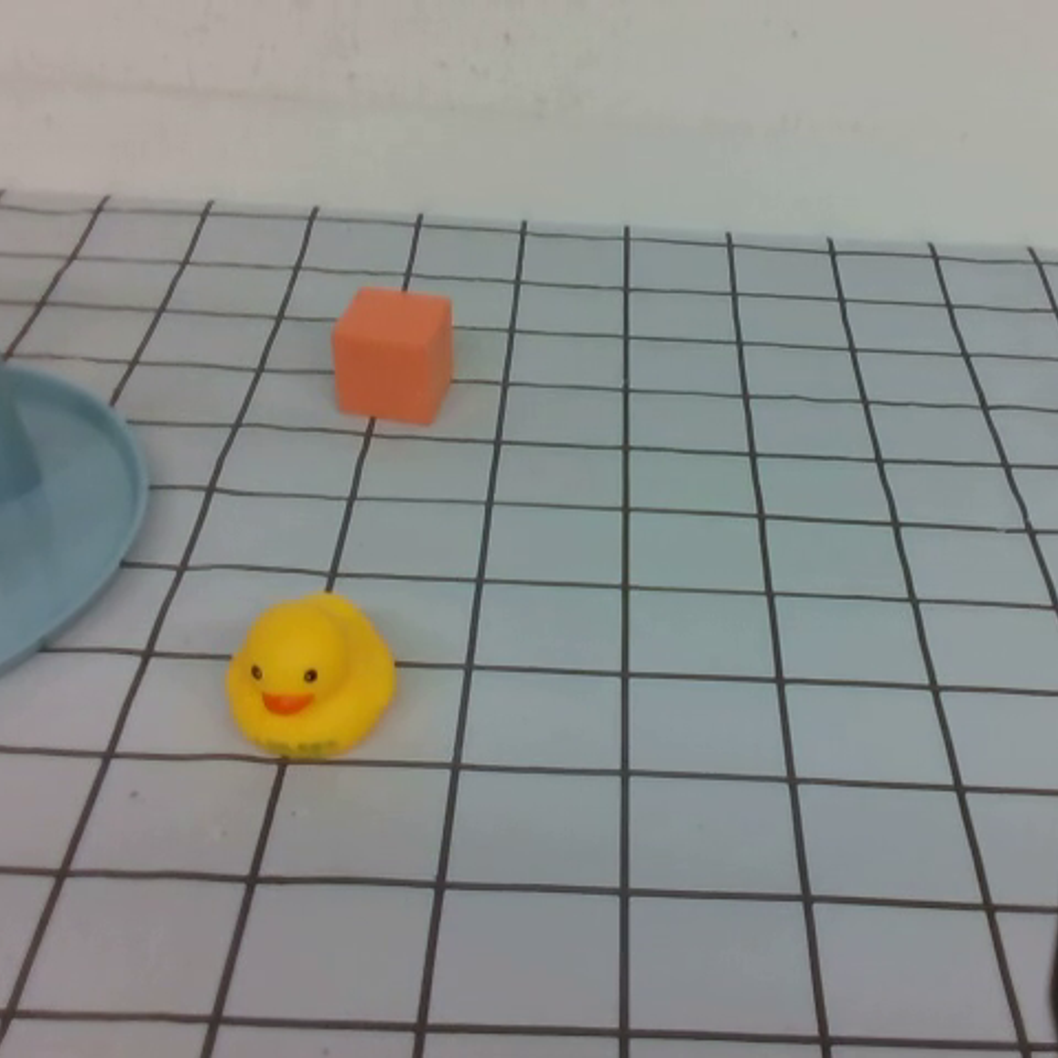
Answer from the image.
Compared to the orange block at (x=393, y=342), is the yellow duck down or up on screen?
down
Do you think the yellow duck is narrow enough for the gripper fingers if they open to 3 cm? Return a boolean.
False
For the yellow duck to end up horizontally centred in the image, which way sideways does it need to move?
right
